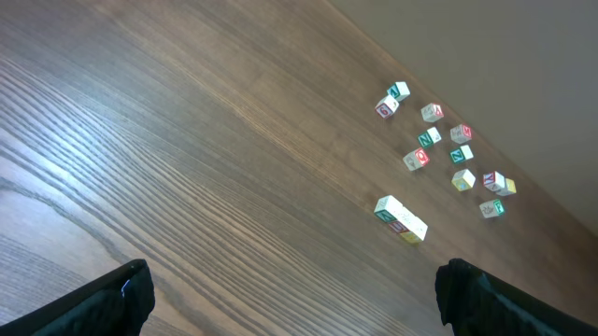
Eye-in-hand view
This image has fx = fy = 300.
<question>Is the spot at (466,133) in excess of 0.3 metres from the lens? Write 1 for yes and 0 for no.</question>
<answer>1</answer>
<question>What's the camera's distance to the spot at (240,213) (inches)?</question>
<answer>about 15.9 inches</answer>
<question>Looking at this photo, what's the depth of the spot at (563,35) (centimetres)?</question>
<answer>about 52.6 centimetres</answer>
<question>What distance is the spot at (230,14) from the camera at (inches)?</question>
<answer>about 20.2 inches</answer>
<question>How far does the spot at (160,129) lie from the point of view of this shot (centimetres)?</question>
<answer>about 39.3 centimetres</answer>
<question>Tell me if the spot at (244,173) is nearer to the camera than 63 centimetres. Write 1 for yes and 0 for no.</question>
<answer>1</answer>
